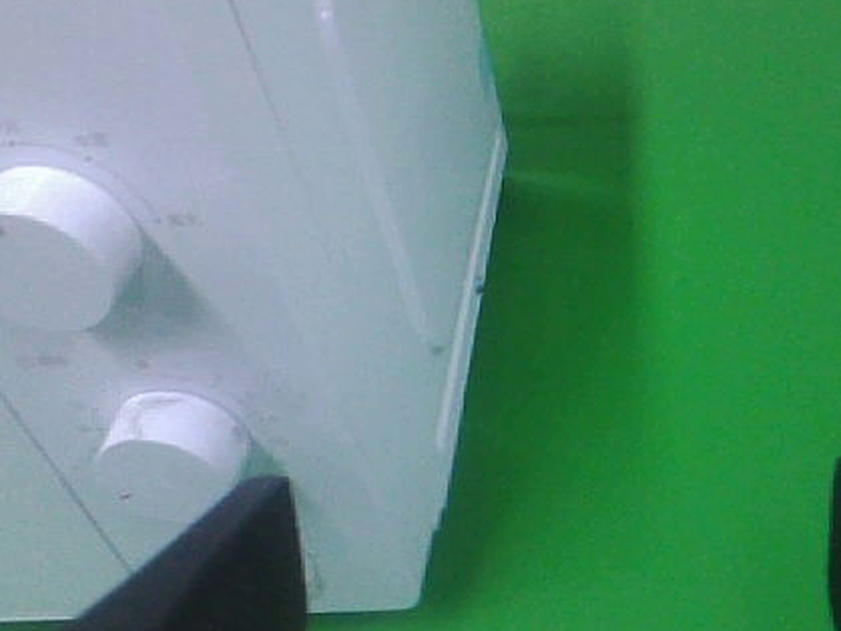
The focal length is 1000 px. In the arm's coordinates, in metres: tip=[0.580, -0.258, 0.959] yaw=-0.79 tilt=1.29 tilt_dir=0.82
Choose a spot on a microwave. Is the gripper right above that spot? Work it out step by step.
Microwave: at (205, 131)
Spot straight below the gripper: below the image
Gap right in the image ≈ -0.071 m
Gap up in the image ≈ 0.113 m
Image right, in the arm's axes = (cos(yaw), sin(yaw)) = (cos(-0.79), sin(-0.79)) = (0.704, -0.710)
Image up, in the arm's axes = (-sin(yaw), cos(yaw)) = (0.710, 0.704)
Move = gap right × image right + gap up × image up = -0.071 × (0.704, -0.710) + 0.113 × (0.710, 0.704) = (0.030, 0.130) m
Goal = tip + move = (0.580, -0.258) + (0.030, 0.130) = (0.610, -0.128) m
Distance to move = √(0.030² + 0.130²) = 0.133 m
Lined up (within 0.02 m)? 0.133 ≥ 0.02, so no
